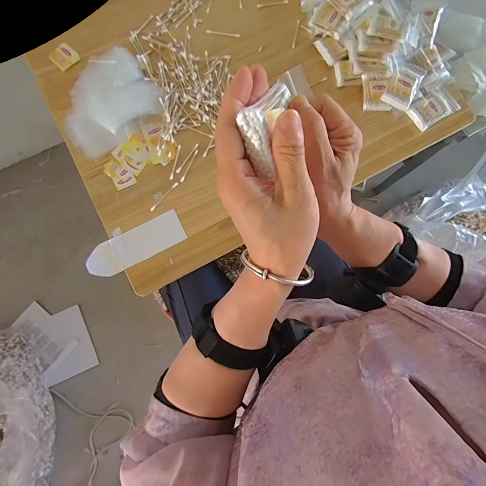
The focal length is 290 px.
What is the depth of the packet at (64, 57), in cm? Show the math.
Endpoints: (56, 48), (73, 65)
Real size ≈ 5.1 cm
Size in the image = √((73 - 56)² + (65 - 48)²) = 24 px
Depth = focal length × real size / size in the image = 290 × 5.1 / 24 = 61.6 cm
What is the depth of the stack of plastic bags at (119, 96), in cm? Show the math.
Endpoints: (73, 145), (152, 82)
Real size ≈ 20.1 cm
Size in the image = √((152 - 73)² + (145 - 82)²) = 101 px
Depth = focal length × real size / size in the image = 290 × 20.1 / 101 = 57.7 cm
